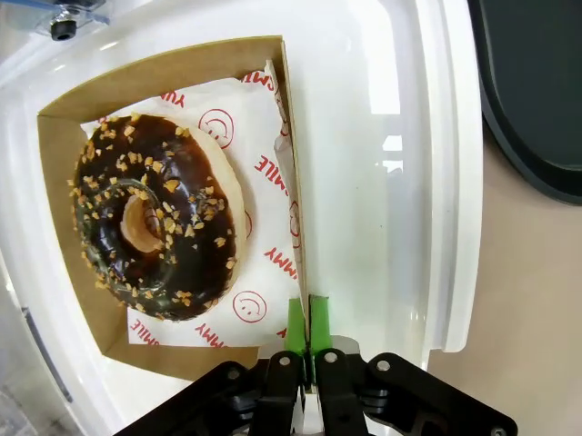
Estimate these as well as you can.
- How far does point (474, 259) lie from the point of view of this shot, in centimetres? Roughly is fine.
= 11
- How far apart are point (303, 279) and point (182, 16) in real space, point to point, in centimetres? Roughly is fine.
= 13
- Between point (222, 229) and point (328, 243), what's the distance, in centimetres? Roughly is fine.
= 5
- What is the Euclidean distance between point (361, 178) and point (474, 259), in centimetres? Roughly is fine.
= 5
- What's the distance to point (222, 229) from the camera position, in centimetres? Roughly is fine.
= 12
- How far does point (328, 243) lie from the point of view of this shot, in centimetres? Roughly is fine.
= 14
- Tell me: point (361, 178) or point (12, 182), which is nearer the camera?
= point (361, 178)
- depth of point (182, 16)
Give it in centimetres. Roughly is fine.
= 12
